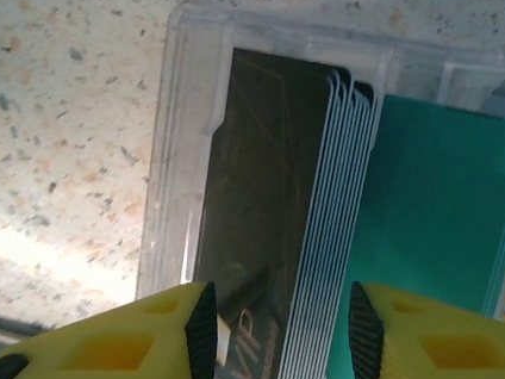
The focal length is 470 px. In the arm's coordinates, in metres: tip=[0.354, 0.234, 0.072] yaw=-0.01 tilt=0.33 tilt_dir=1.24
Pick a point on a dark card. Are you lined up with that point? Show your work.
Dark card: at (263, 151)
Going straight down, the gripper lands at: (281, 297)
Gap right in the image ≈ -0.002 m
Gap up in the image ≈ 0.028 m
Image right, in the arm's axes = (cos(yaw), sin(yaw)) = (cos(-0.01), sin(-0.01)) = (1.000, -0.010)
Image up, in the arm's axes = (-sin(yaw), cos(yaw)) = (0.010, 1.000)
Move = gap right * image right + gap up * image up = -0.002 * (1.000, -0.010) + 0.028 * (0.010, 1.000) = (-0.002, 0.028) m
New position = tip + move = (0.354, 0.234) + (-0.002, 0.028) = (0.352, 0.262) m
Length of the move = sqrt((-0.002)^2 + 0.028^2) = 0.028 m
Lined up (within 0.02 m)? 0.028 >= 0.02, so no
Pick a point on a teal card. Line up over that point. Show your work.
Teal card: at (436, 199)
Going straight down, the gripper lands at: (281, 297)
Gap right in the image ≈ 0.037 m
Gap up in the image ≈ 0.016 m
Image right, in the arm's axes = (cos(yaw), sin(yaw)) = (cos(-0.01), sin(-0.01)) = (1.000, -0.010)
Image up, in the arm's axes = (-sin(yaw), cos(yaw)) = (0.010, 1.000)
Move = gap right * image right + gap up * image up = 0.037 * (1.000, -0.010) + 0.016 * (0.010, 1.000) = (0.037, 0.016) m
New position = tip + move = (0.354, 0.234) + (0.037, 0.016) = (0.391, 0.250) m
Length of the move = sqrt(0.037^2 + 0.016^2) = 0.040 m
Already lined up (within 0.02 m)? 0.040 >= 0.02, so no
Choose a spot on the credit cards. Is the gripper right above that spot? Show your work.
Credit cards: at (330, 188)
Going straight down, the gripper lands at: (281, 297)
Gap right in the image ≈ 0.011 m
Gap up in the image ≈ 0.022 m
Image right, in the arm's axes = (cos(yaw), sin(yaw)) = (cos(-0.01), sin(-0.01)) = (1.000, -0.010)
Image up, in the arm's axes = (-sin(yaw), cos(yaw)) = (0.010, 1.000)
Move = gap right * image right + gap up * image up = 0.011 * (1.000, -0.010) + 0.022 * (0.010, 1.000) = (0.011, 0.022) m
New position = tip + move = (0.354, 0.234) + (0.011, 0.022) = (0.365, 0.256) m
Length of the move = sqrt(0.011^2 + 0.022^2) = 0.025 m
Lined up (within 0.02 m)? 0.025 >= 0.02, so no
